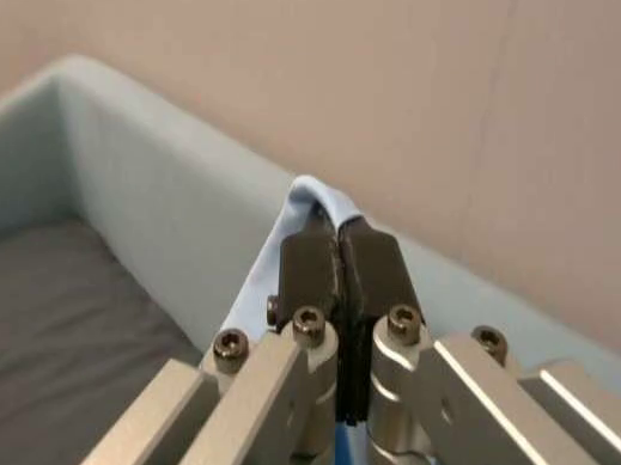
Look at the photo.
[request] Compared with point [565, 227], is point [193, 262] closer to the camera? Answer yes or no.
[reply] no
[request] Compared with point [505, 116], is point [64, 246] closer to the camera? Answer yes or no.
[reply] no
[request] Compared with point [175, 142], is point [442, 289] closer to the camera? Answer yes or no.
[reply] yes
